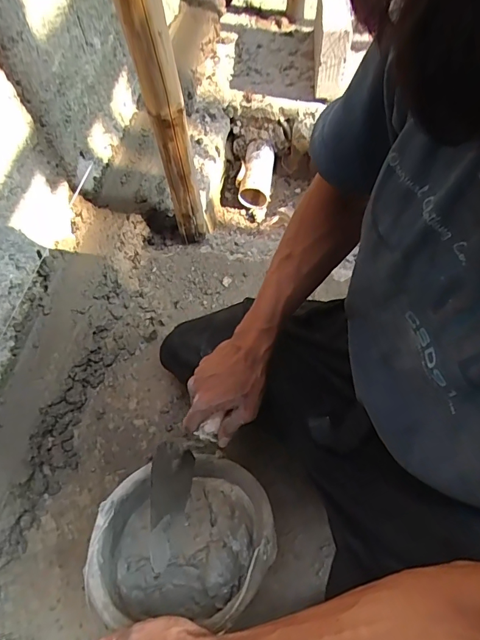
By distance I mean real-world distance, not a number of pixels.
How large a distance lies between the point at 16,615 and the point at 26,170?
0.747 m

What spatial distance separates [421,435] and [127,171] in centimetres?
93.3

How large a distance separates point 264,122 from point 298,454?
1076mm

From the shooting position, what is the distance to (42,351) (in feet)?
2.715

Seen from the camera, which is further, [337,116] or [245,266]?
[245,266]

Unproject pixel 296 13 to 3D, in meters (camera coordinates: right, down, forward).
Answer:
(0.179, -0.961, 1.338)

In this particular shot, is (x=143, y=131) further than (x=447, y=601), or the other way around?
(x=143, y=131)

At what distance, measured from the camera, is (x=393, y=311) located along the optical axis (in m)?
0.384

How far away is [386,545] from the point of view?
406 mm

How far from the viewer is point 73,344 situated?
32.60 inches

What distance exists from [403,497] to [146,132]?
1.032 metres

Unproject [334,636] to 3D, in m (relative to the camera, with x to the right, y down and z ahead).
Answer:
(0.071, 0.237, 0.319)

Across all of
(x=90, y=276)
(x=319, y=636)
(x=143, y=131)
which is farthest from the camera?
(x=143, y=131)

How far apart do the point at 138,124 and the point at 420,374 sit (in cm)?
101.9

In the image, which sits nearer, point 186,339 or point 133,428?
point 186,339

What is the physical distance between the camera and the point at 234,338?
19.93 inches

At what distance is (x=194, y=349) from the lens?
69.8 centimetres

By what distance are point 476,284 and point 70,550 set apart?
0.717 meters

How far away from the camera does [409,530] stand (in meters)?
0.406

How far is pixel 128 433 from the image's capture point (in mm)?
791

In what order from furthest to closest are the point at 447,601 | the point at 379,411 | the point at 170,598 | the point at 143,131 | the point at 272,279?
1. the point at 143,131
2. the point at 170,598
3. the point at 272,279
4. the point at 379,411
5. the point at 447,601

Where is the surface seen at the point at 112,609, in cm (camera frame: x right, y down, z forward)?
(-14.2, 32.3, 47.5)

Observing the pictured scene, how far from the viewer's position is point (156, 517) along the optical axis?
49.6 centimetres
